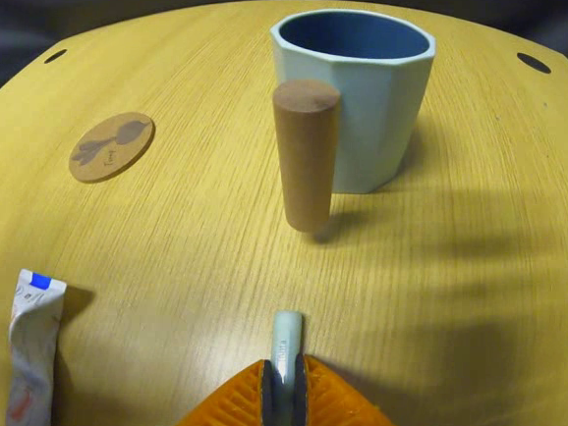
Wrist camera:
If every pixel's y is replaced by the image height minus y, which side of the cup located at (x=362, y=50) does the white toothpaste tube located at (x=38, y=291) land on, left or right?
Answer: left
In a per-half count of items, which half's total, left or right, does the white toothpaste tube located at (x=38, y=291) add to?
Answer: left
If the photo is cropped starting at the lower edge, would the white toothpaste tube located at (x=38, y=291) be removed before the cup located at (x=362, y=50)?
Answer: yes
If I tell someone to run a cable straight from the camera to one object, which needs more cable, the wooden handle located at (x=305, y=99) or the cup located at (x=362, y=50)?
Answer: the cup
